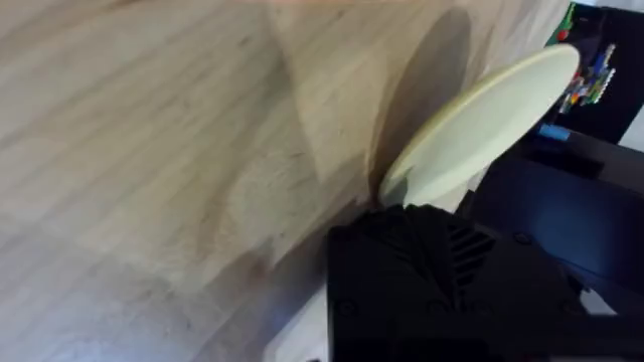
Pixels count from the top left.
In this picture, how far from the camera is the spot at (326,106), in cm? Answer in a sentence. Relative to the camera, the spot at (326,106) sits at a depth of 11 centimetres.
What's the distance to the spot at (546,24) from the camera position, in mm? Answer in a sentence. From the viewpoint of this photo, the spot at (546,24) is 480 millimetres away.
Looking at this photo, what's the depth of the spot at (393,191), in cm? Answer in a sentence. The distance from the camera to the spot at (393,191) is 18 centimetres.
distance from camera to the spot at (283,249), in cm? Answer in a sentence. Measured from the camera, the spot at (283,249) is 13 centimetres away.
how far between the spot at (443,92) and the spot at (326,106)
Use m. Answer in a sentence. The segment joining the spot at (443,92) and the spot at (326,106) has a length of 0.12 metres.
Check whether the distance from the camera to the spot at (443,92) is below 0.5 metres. yes
